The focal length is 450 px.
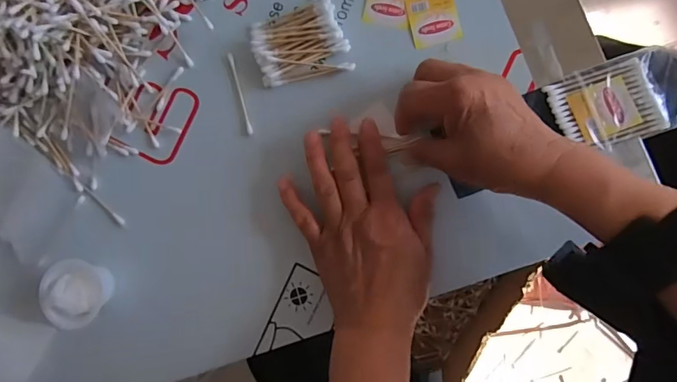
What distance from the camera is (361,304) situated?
328 mm

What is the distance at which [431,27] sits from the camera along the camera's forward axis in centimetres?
35.7

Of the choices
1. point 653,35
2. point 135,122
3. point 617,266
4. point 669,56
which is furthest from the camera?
point 653,35

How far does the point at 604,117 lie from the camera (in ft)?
1.08

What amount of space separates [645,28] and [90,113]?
33.33 inches

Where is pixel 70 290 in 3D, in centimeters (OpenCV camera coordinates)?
(-21.3, 7.7, 38.7)

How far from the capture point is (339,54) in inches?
14.55

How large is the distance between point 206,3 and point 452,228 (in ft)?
0.94

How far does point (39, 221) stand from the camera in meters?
0.42

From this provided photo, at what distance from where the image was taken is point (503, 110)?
0.28m

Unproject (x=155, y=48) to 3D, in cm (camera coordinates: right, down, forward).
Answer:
(-16.0, -12.8, 40.2)

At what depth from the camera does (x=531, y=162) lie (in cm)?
27.3

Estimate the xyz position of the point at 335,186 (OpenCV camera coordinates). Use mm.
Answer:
(-1, -4, 347)

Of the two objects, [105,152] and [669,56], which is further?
[105,152]

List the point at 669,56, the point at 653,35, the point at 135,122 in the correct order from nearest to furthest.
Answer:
1. the point at 669,56
2. the point at 135,122
3. the point at 653,35

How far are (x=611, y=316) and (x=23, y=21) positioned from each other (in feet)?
1.51

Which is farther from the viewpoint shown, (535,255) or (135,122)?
(135,122)

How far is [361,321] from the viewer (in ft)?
1.06

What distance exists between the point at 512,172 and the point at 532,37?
0.14 metres

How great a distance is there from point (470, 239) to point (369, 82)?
151mm

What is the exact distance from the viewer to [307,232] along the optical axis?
357 mm

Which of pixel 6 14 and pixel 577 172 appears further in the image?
pixel 6 14

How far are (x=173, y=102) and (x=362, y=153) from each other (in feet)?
0.58
